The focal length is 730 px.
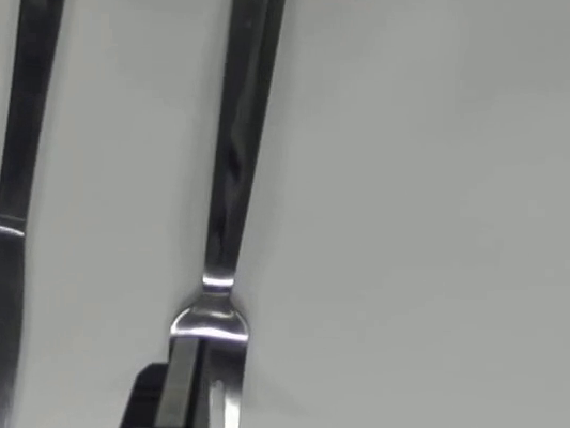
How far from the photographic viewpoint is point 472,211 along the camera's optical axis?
23.3 centimetres

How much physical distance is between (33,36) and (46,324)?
8.4 cm

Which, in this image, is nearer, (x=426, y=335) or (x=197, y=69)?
(x=197, y=69)

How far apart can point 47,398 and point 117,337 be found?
3.0 centimetres

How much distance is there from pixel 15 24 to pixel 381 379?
15.4 cm

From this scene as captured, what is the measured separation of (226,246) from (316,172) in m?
0.04

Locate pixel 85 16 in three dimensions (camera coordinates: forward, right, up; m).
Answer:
(0.209, -0.056, 0.055)

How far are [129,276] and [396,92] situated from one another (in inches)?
3.85

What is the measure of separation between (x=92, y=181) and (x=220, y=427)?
8.8 centimetres

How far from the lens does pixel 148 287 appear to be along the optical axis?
0.22 meters

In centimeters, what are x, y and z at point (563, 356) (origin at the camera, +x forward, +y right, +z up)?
(24.5, 9.3, -4.8)

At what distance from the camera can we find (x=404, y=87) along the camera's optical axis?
22.4cm

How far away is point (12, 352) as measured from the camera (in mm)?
220

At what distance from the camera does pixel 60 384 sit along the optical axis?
0.22 metres

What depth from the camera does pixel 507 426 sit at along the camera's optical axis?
9.70 inches

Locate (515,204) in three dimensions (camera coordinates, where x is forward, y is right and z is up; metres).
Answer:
(0.235, 0.073, 0.002)

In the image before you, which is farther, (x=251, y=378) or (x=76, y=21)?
(x=251, y=378)

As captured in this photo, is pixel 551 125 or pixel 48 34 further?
pixel 551 125

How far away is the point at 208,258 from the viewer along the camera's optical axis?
0.731 ft

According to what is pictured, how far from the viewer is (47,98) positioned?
21.1cm

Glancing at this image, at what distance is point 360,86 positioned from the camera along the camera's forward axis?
22.2cm
